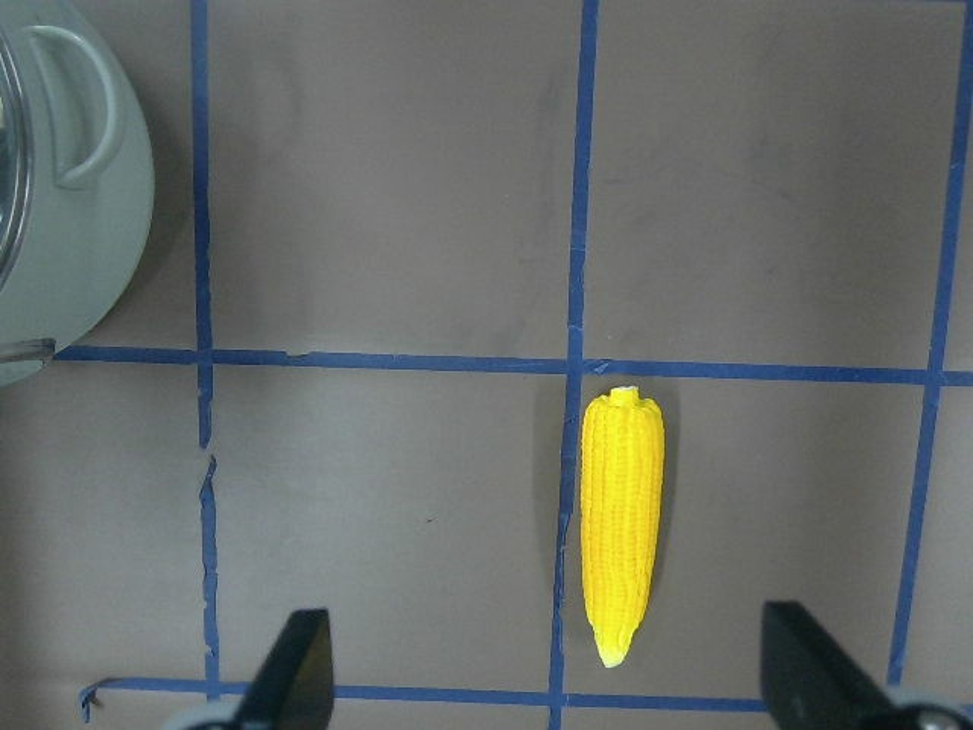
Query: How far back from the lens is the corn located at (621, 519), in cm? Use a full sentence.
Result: The corn located at (621, 519) is at a depth of 42.9 centimeters.
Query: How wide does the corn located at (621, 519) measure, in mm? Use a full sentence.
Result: Width-wise, the corn located at (621, 519) comes in at 50 millimeters.
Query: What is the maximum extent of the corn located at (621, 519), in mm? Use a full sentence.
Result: In real life, the corn located at (621, 519) is about 181 millimeters long.
